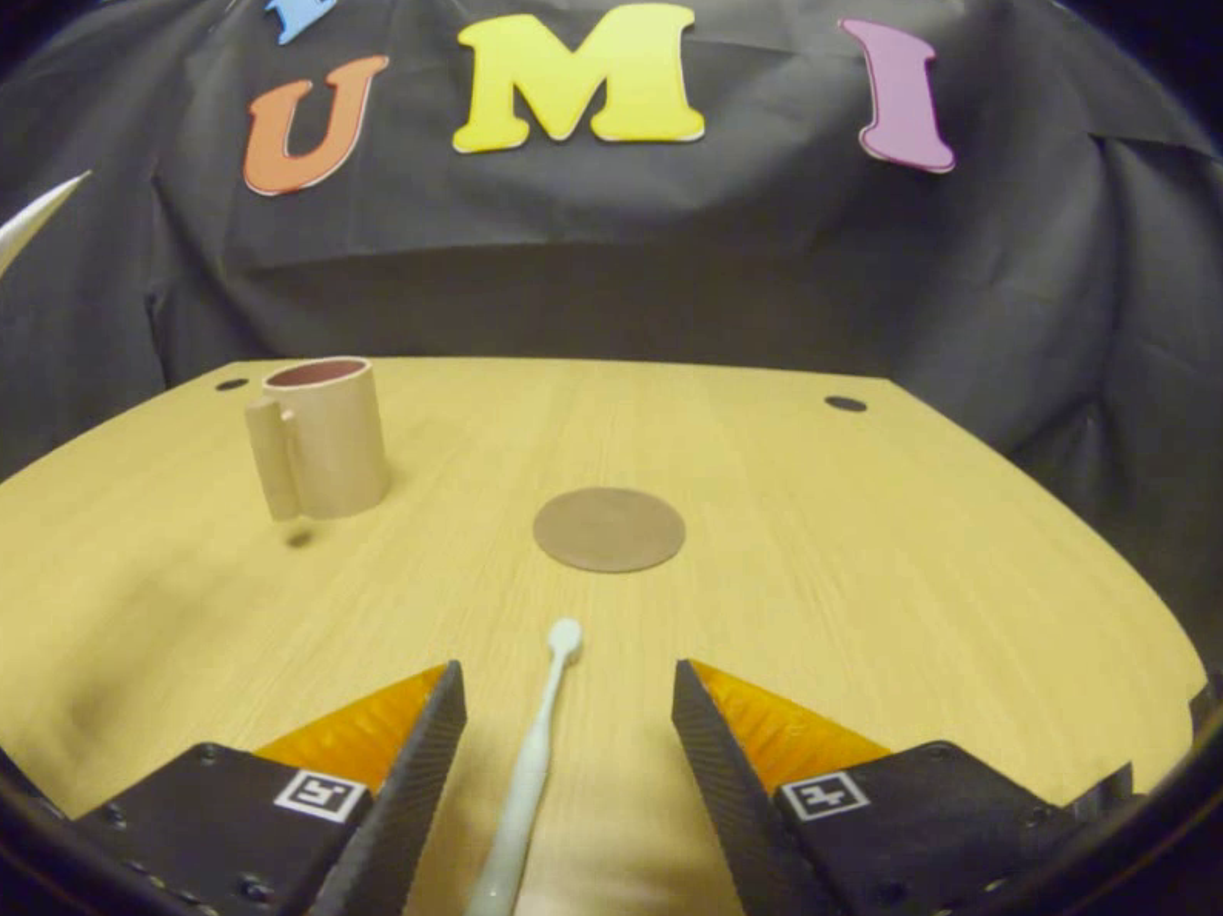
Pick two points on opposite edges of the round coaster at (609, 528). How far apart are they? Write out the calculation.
True span ≈ 9.4 cm
Edge pixels: (533, 530), (684, 530)
Apparent span = 684 − 533 = 151 px
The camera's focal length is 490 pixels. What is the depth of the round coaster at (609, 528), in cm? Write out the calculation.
Depth = focal length × true span / apparent span = 490 × 9.4 / 151 = 30.5 cm
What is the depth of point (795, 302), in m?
0.614
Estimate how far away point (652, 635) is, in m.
0.220
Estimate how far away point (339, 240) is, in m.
0.657
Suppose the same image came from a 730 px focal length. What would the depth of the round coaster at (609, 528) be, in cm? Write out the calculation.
Depth = focal length × true span / apparent span = 730 × 9.4 / 151 = 45.4 cm
